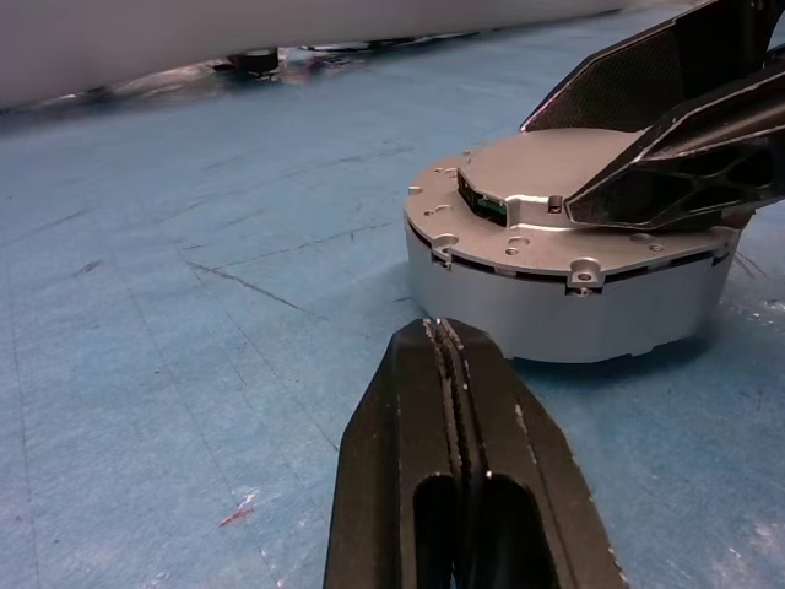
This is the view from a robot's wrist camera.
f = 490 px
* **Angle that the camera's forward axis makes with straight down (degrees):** 55°
